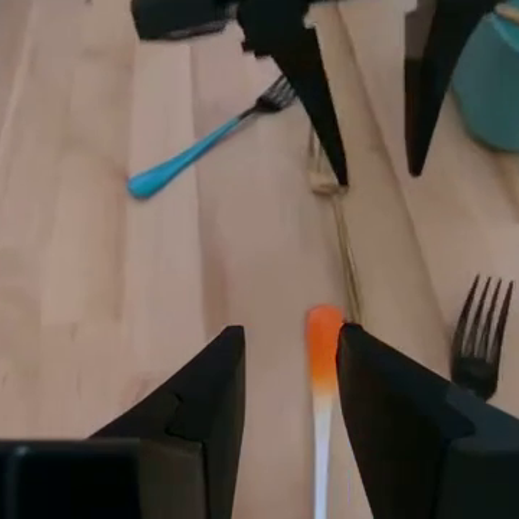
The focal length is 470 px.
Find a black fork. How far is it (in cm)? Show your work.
Location: (477, 333)
Edges: (455, 332), (502, 340)
Span in the image = sqrt((502 - 455)^2 + (340 - 332)^2) = 48 px
Physical span ≈ 2.7 cm
Distance = focal length * physical span / span in the image = 470 * 2.7 / 48 = 26.4 cm
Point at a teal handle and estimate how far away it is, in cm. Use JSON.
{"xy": [144, 185], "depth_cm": 31.0}
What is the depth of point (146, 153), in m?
0.33
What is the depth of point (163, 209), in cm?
30.6
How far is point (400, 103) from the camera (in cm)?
36.5
